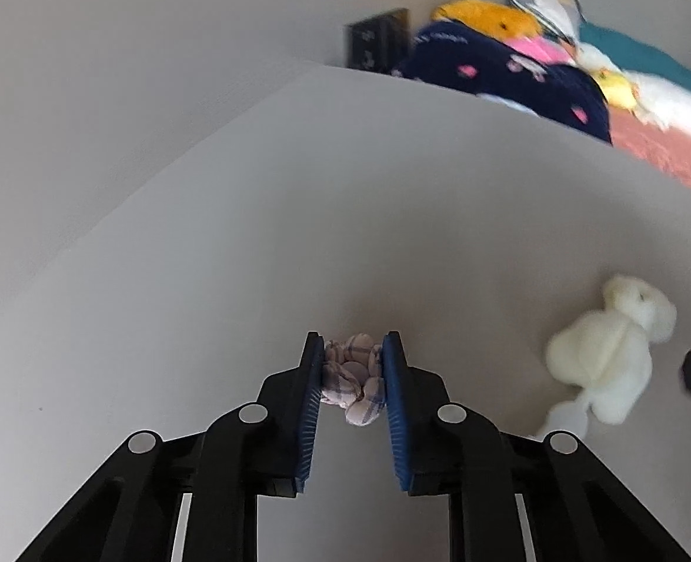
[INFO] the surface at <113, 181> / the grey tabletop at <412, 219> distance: 19.4 cm
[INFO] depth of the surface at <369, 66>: 40.7 cm
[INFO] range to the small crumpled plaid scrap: 11.8 cm
